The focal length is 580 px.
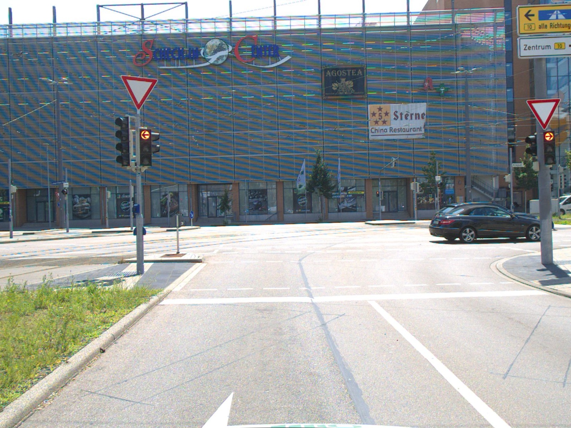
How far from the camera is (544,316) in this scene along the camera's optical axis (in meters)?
8.11

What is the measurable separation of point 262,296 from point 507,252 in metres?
10.8

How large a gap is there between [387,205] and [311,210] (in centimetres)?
981

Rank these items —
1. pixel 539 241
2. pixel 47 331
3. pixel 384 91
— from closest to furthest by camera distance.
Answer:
pixel 47 331 < pixel 539 241 < pixel 384 91

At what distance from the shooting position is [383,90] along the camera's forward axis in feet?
242

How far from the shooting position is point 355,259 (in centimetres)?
1680

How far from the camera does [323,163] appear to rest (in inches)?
2715

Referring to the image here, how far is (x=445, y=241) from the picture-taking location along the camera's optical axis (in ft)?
74.0

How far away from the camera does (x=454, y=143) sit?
226ft

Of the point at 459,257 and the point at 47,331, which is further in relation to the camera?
the point at 459,257

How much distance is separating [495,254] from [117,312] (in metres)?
12.9

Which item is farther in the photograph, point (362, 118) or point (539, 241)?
point (362, 118)

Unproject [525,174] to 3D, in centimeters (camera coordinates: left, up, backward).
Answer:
(-2525, 392, -6054)

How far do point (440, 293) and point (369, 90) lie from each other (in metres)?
66.0

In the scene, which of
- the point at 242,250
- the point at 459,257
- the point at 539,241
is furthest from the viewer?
the point at 539,241

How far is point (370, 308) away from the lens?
8.83 metres

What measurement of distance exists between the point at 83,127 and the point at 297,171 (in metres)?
26.2

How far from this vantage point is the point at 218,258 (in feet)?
57.0

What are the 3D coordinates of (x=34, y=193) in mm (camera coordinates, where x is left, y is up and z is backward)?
(31484, 2512, -72121)

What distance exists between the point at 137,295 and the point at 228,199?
168 feet

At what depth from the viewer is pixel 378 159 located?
68807mm

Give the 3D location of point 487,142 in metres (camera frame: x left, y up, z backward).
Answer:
(-24.12, 8.19, -68.72)

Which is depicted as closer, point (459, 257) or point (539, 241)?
point (459, 257)
